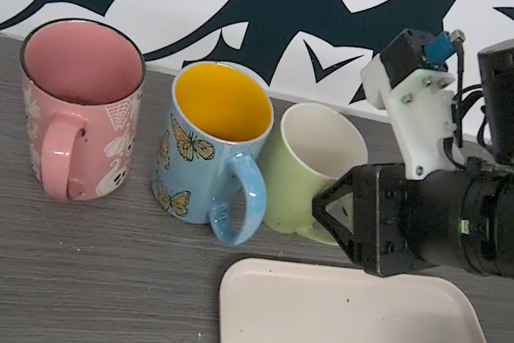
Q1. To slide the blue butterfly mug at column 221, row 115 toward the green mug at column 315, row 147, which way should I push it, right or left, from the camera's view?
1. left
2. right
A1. 2

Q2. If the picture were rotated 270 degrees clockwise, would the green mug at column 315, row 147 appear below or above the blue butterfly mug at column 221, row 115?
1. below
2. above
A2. 2

